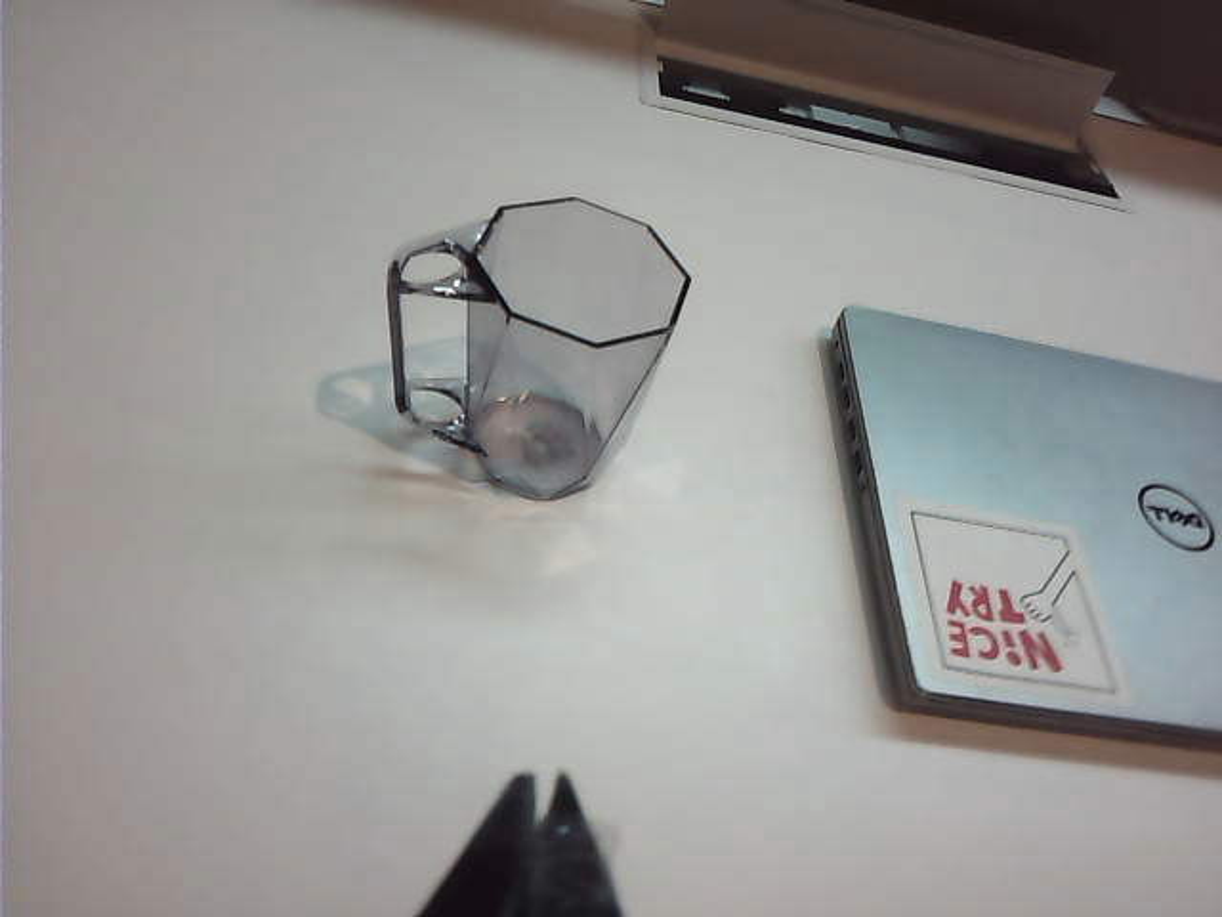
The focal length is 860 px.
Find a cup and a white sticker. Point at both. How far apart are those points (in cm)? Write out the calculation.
Cup: at (569, 287), depth ≈ 35.4 cm
White sticker: at (1016, 616), depth ≈ 36.6 cm
Difference across the image ≈ 23.1 cm
Depth difference = 36.6 - 35.4 = 1.2 cm
Distance = √(difference across the image² + depth difference²) = √(23.1² + 1.2²) = 23.1 cm
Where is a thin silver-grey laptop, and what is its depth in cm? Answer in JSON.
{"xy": [1041, 482], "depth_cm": 42.2}
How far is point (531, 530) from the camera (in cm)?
36.1
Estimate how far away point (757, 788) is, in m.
0.315
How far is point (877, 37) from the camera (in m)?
0.669
